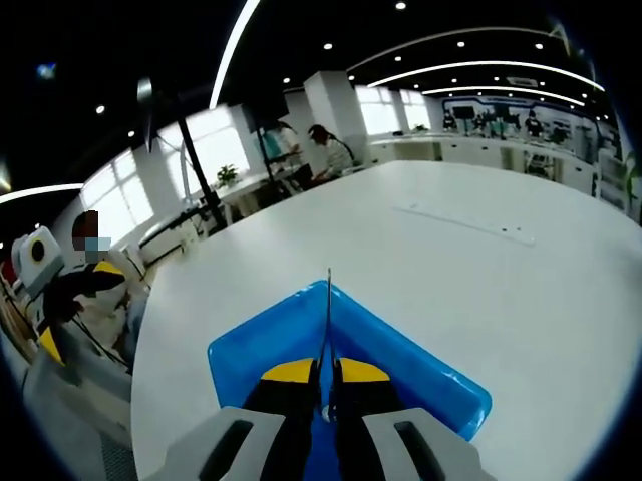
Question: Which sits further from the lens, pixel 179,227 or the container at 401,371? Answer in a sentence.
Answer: Seen from the camera, of the container at 401,371 and pixel 179,227 the further one is pixel 179,227.

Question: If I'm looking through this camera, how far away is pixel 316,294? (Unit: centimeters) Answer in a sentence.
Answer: In camera coordinates, pixel 316,294 has a depth of 18.5 centimetres.

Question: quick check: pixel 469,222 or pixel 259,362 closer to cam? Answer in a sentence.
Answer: Looking at pixel 469,222 and pixel 259,362, what sits nearer the lens is pixel 259,362.

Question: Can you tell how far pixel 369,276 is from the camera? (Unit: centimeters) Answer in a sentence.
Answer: The distance from the camera to pixel 369,276 is 26.2 centimetres.

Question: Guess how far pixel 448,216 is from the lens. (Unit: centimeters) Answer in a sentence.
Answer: In camera coordinates, pixel 448,216 has a depth of 33.9 centimetres.

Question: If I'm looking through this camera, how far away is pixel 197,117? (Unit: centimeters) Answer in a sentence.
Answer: The distance between the camera and pixel 197,117 comes out to 294.1 centimetres.

